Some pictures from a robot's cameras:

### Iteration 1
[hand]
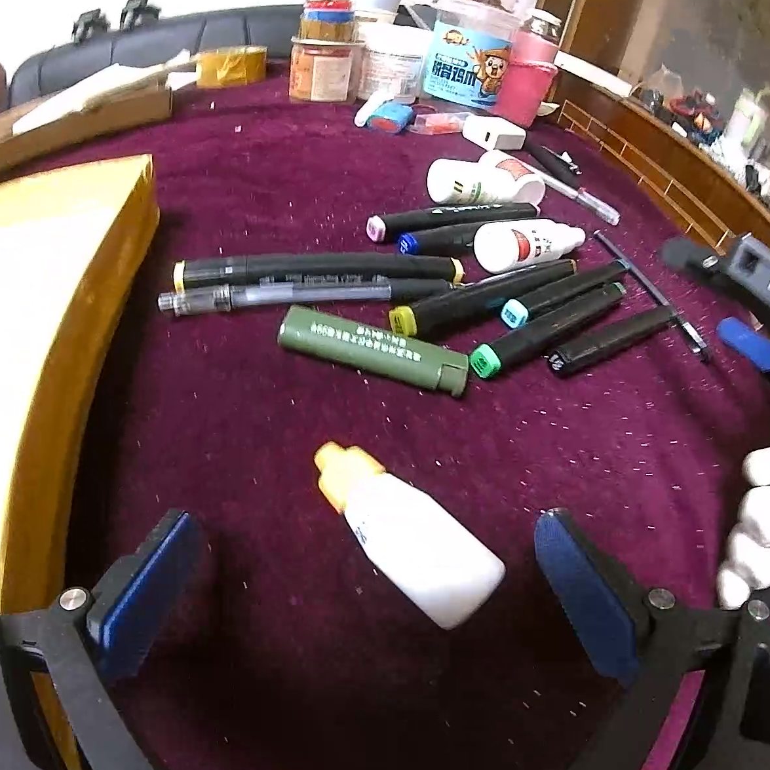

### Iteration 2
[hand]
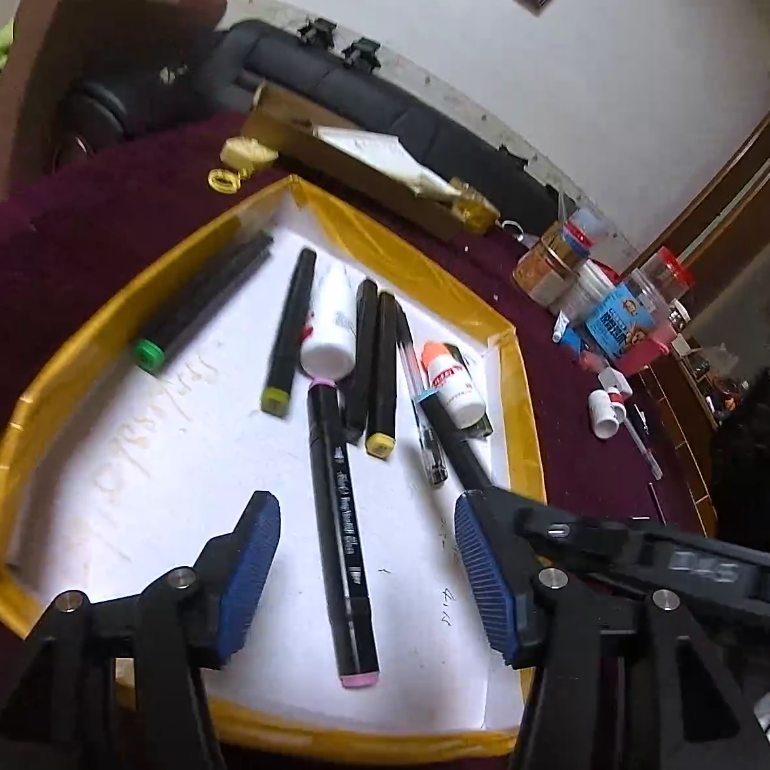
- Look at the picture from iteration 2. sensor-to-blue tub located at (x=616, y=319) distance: 55.5 cm
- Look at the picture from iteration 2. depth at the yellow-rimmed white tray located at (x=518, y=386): 28.2 cm
